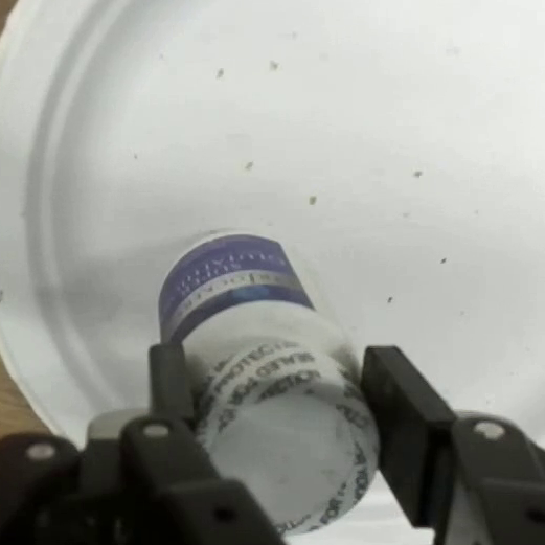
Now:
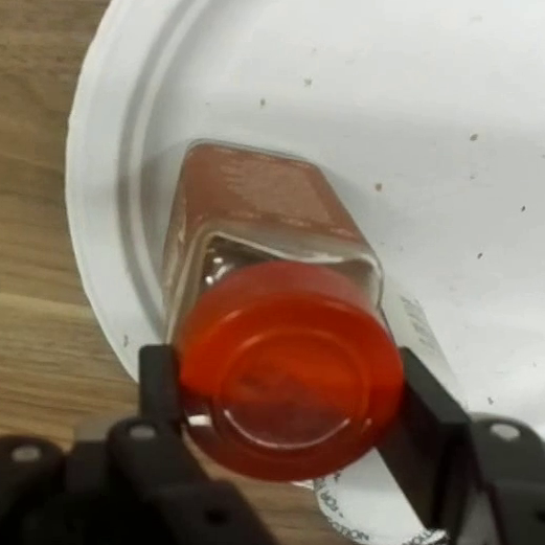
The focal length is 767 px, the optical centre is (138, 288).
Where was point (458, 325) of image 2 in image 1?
hidden
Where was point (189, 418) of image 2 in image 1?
moved
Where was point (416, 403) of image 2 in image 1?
on the gripper
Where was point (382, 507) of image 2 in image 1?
out of view
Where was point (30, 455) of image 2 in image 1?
on the gripper
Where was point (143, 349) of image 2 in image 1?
on the gripper
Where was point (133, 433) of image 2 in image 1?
on the gripper
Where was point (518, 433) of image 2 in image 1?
on the gripper
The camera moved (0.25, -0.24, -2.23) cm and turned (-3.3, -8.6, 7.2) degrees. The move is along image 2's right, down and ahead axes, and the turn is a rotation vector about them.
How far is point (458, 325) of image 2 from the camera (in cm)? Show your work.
In image 1: hidden, so can't triangulate
Depth by eye ~ 25.6 cm
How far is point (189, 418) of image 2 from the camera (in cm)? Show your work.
In image 1: it moved, so can't triangulate
Depth by eye ~ 15.1 cm
